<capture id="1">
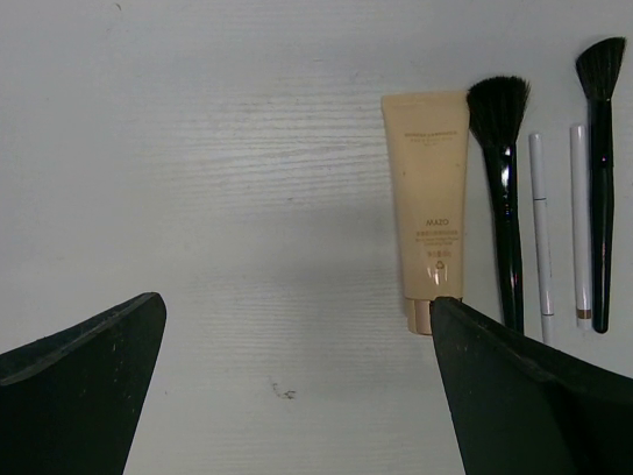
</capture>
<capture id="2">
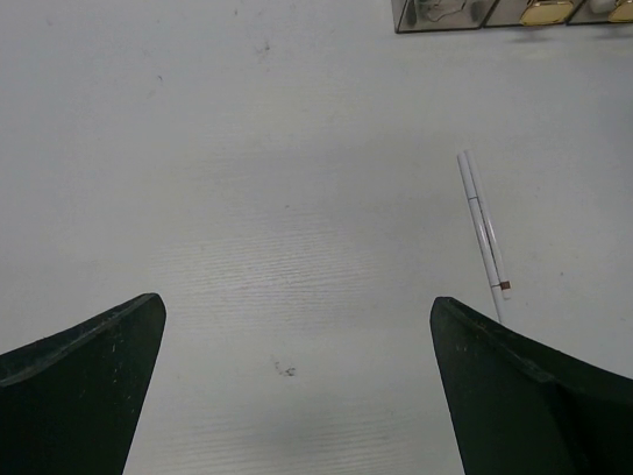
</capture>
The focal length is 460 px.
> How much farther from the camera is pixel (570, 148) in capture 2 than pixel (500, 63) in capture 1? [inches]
4.5 in.
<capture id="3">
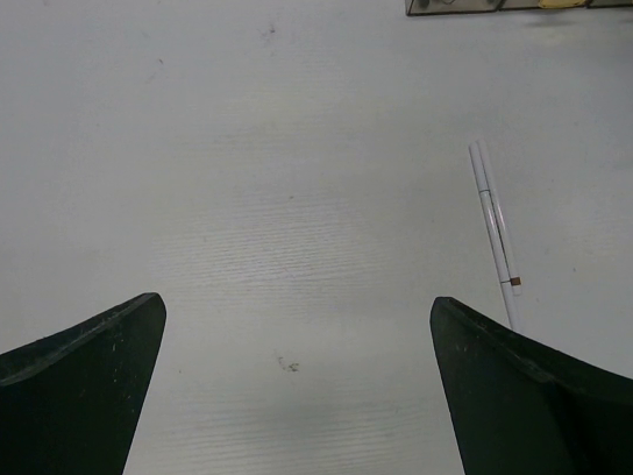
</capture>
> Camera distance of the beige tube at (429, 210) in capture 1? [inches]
10.3 in.
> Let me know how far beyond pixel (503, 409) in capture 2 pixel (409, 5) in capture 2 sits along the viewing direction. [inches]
11.0 in.
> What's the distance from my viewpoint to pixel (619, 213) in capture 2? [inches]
15.0 in.
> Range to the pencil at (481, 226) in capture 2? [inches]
14.6 in.
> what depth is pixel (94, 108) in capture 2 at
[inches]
15.0 in.
